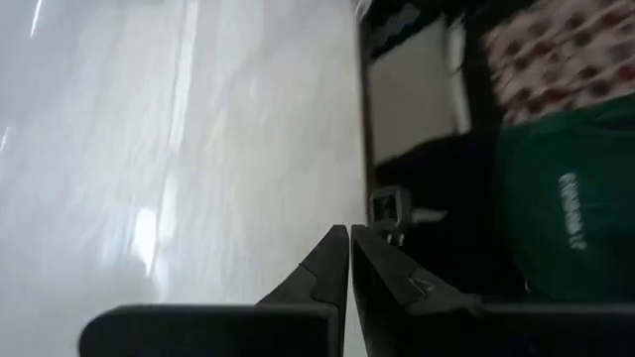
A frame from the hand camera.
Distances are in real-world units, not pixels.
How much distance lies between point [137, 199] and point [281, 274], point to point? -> 15.3 centimeters
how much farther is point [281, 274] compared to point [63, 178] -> 9.3 centimeters
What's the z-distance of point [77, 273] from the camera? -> 23.3 centimeters
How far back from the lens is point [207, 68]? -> 32.7 centimeters
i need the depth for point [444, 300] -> 5.9 centimeters
